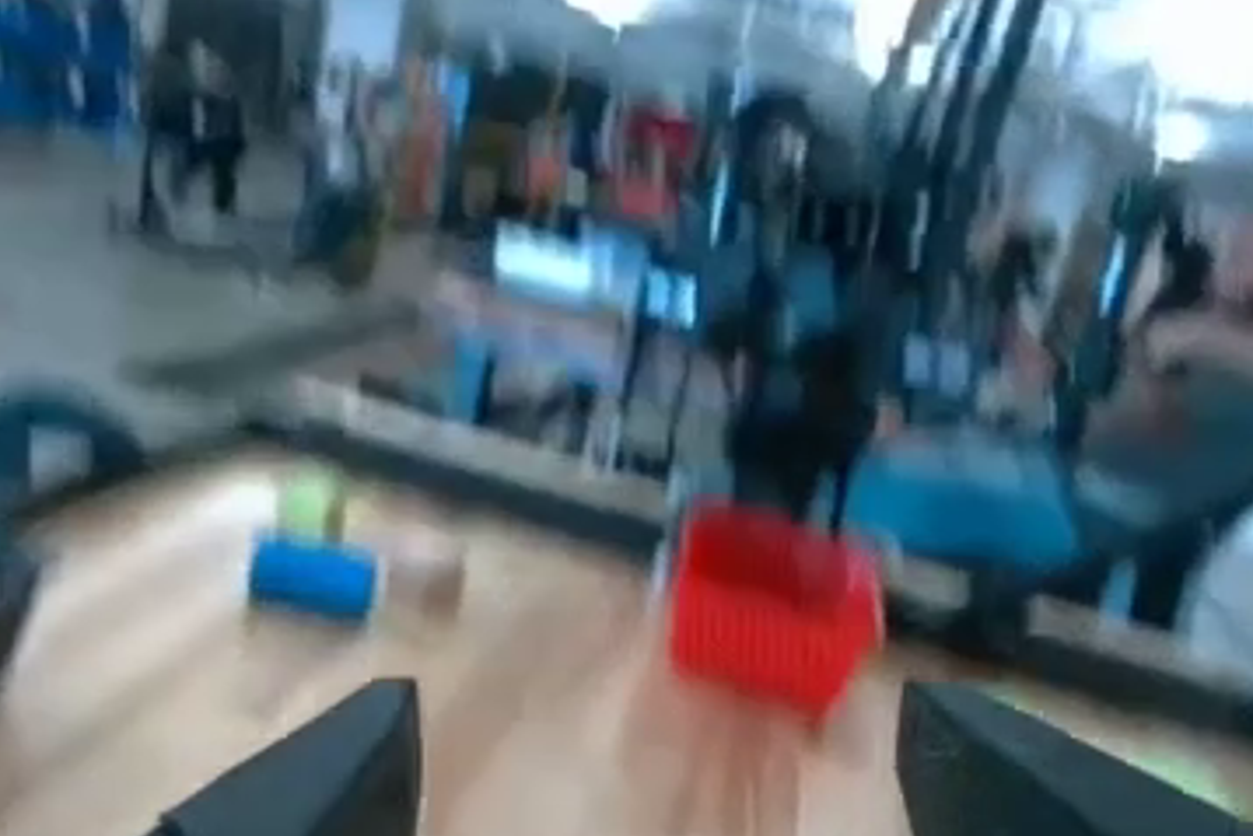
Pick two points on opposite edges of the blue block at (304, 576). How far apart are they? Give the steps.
Actual size ≈ 6.4 cm
Edges: (254, 566), (377, 591)
Size in pixels = √((377 - 254)² + (591 - 566)²) = 126 px
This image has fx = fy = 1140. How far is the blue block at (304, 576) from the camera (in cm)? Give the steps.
Depth = focal length · actual size / size in pixels = 1140 · 6.4 / 126 = 57.9 cm
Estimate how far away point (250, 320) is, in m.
4.24
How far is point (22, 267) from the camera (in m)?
4.27
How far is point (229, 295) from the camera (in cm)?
443.1
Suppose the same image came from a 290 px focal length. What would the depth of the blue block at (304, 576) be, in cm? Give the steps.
Depth = focal length · actual size / size in pixels = 290 · 6.4 / 126 = 14.7 cm
